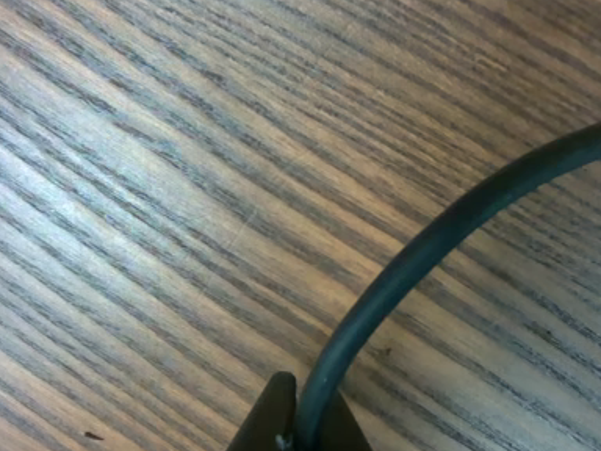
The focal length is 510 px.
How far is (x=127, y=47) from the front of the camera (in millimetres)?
89

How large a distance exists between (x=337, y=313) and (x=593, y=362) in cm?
4.8

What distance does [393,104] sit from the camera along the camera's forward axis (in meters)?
0.08

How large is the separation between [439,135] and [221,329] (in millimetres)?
57

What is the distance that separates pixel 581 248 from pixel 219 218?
0.06 meters

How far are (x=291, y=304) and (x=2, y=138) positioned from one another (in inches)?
2.58

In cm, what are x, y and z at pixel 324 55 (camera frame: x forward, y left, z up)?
(8.3, -0.4, 2.8)

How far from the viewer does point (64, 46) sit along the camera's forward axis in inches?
3.59

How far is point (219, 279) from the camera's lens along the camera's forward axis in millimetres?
101

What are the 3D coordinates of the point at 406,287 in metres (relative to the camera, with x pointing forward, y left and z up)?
(0.089, -0.019, -0.011)

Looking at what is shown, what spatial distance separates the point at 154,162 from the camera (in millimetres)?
95

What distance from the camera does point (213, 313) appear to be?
0.10m

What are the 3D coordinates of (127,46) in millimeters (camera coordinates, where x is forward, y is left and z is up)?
(89, 30, 31)

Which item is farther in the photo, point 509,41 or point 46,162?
point 46,162

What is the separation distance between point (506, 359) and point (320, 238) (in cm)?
4.2

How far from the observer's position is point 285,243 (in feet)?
0.31

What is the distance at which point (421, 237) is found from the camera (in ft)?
0.29

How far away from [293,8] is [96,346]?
0.08m

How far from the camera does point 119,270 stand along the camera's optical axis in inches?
4.13

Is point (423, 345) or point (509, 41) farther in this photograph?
point (423, 345)
